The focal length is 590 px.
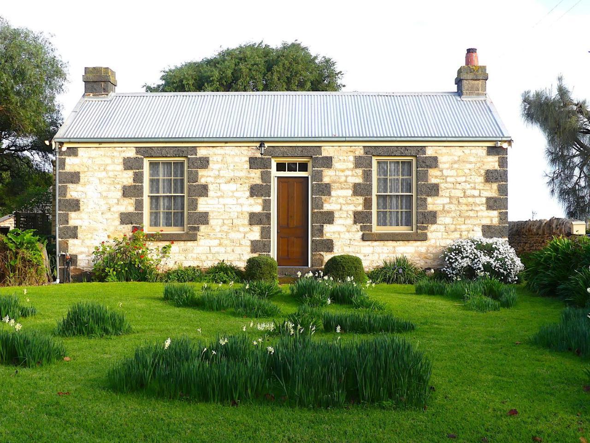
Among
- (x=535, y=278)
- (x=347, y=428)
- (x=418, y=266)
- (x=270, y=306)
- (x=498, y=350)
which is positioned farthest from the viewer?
(x=418, y=266)

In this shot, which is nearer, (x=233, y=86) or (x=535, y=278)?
(x=535, y=278)

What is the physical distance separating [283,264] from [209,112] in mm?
4338

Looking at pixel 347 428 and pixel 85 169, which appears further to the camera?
pixel 85 169

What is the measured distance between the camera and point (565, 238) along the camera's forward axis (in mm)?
12102

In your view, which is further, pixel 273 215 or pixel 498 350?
pixel 273 215

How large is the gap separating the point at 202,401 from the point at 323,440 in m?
1.10

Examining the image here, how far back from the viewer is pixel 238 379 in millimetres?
4566

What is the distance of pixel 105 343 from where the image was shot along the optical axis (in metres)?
6.52

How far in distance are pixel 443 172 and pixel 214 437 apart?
35.8 ft

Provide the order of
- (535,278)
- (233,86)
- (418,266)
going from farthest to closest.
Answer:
(233,86) → (418,266) → (535,278)

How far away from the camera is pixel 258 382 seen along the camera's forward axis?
15.3ft

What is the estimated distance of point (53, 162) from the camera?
17.0 metres

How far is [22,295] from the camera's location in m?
11.1

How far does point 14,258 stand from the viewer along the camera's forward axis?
43.0 ft

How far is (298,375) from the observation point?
454 cm

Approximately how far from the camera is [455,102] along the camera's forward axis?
603 inches

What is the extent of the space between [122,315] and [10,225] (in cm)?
1432

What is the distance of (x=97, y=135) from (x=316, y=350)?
35.2 feet

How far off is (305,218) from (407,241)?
242 cm

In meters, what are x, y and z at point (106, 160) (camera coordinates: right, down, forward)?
(-4.41, -1.42, 13.91)

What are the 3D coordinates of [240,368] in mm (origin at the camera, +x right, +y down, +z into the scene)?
(-425, 1147, 4625)

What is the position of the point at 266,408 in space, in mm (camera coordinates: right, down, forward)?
(-213, 1405, 4465)
